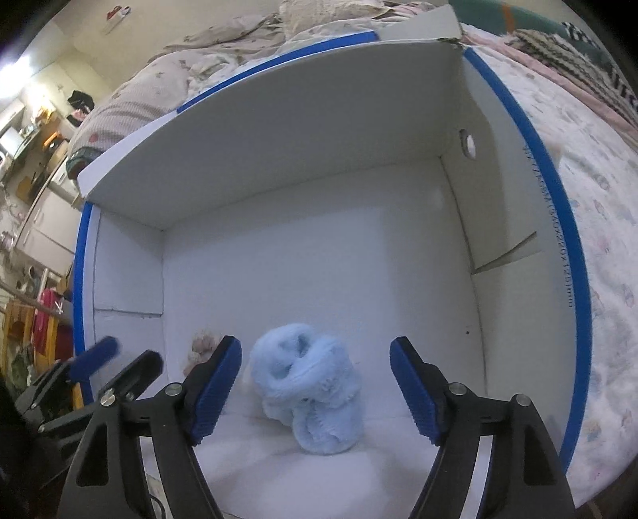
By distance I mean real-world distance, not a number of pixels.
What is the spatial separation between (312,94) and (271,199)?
0.387 feet

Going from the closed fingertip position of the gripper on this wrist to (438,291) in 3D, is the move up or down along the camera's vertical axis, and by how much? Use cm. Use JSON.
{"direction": "up", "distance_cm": 2.5}

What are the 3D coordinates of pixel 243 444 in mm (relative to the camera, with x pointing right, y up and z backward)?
(-56, -127, -149)

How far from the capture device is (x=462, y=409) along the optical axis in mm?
60

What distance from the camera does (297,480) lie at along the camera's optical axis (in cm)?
10.4

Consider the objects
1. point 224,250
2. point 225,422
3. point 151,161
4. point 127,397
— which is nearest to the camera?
point 127,397

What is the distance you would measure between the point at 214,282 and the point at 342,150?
171 mm

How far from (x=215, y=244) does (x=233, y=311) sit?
73 mm

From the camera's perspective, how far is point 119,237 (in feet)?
0.650

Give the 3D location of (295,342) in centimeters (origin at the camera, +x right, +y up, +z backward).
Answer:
(-1.1, -3.4, -12.4)

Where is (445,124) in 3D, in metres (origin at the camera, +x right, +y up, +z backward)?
(0.097, 0.115, -0.141)

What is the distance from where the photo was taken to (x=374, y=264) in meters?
0.189

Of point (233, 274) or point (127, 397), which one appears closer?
point (127, 397)

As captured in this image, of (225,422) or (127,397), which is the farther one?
(225,422)

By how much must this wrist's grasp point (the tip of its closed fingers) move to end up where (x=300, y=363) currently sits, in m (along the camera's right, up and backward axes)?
(-0.010, -0.006, 0.013)

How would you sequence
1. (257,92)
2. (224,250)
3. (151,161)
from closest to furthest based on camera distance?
(257,92)
(151,161)
(224,250)

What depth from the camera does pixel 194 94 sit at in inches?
23.04

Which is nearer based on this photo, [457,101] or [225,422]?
[457,101]

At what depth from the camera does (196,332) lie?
22.8 centimetres

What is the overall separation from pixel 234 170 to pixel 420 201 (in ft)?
0.518

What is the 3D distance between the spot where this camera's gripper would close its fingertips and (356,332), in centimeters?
6.3

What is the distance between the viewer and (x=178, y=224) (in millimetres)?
258

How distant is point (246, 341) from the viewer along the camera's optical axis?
0.686ft

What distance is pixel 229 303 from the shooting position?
221mm

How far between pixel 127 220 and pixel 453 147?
0.331m

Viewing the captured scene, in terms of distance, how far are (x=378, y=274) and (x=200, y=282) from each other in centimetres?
17.7

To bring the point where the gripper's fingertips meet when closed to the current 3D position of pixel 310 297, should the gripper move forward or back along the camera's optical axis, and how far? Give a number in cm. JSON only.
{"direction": "forward", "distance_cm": 7.1}
